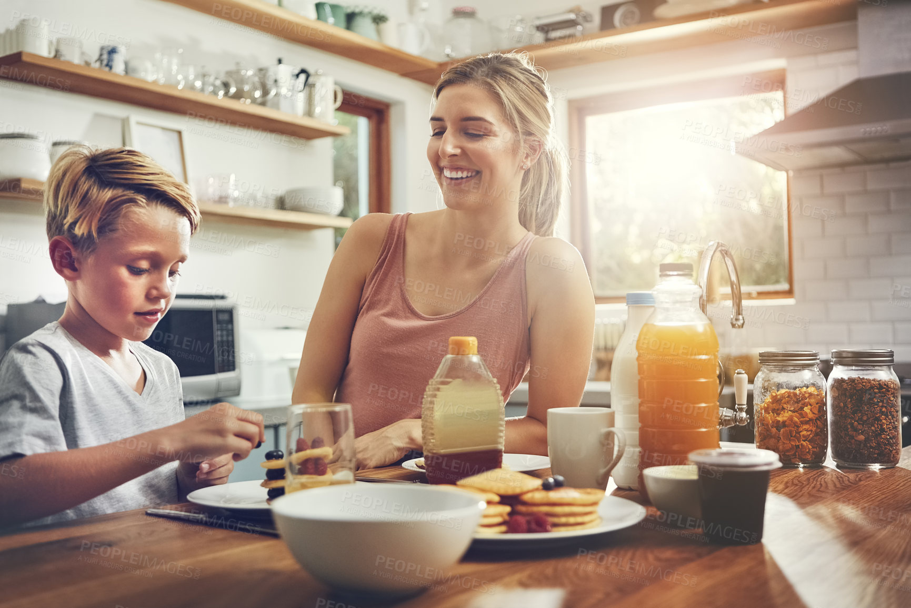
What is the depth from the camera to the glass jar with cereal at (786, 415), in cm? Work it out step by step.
Opposite edges: (790, 351), (790, 466)
Physical size across the line of sight ≈ 17.1 cm
Size in the image = 466 − 351 = 115 px
Focal length ≈ 780 px
Distance = focal length × physical size ÷ size in the image = 780 × 17.1 ÷ 115 = 116.0 cm
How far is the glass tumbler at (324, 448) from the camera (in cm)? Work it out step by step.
Opposite edges: (320, 402), (320, 486)
Physical size across the line of sight ≈ 7.9 cm
Size in the image = 486 − 402 = 84 px
Distance = focal length × physical size ÷ size in the image = 780 × 7.9 ÷ 84 = 73.4 cm
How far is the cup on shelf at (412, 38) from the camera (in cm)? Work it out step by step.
Opposite edges: (398, 38), (430, 38)
Physical size across the line of sight ≈ 16.3 cm
Size in the image = 430 − 398 = 32 px
Distance = focal length × physical size ÷ size in the image = 780 × 16.3 ÷ 32 = 397.3 cm
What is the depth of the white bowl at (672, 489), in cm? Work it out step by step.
Opposite edges: (646, 491), (699, 491)
Physical size across the line of sight ≈ 5.5 cm
Size in the image = 699 − 646 = 53 px
Distance = focal length × physical size ÷ size in the image = 780 × 5.5 ÷ 53 = 80.9 cm
